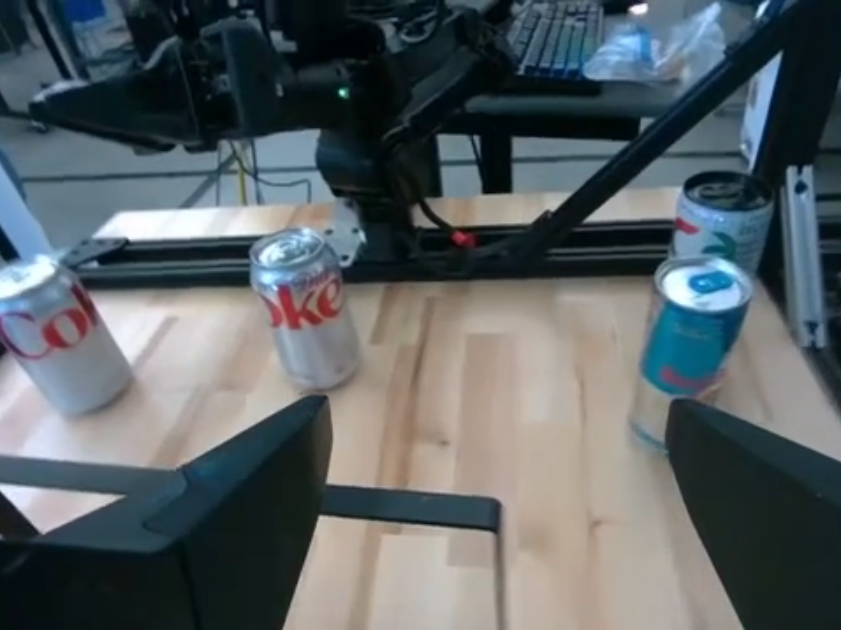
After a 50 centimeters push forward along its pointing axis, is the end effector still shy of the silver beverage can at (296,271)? no
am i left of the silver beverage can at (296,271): no
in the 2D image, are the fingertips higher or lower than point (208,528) higher
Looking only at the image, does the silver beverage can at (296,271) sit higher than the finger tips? yes
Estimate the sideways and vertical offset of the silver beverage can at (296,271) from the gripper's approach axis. 11.8 centimeters to the left and 4.8 centimeters down
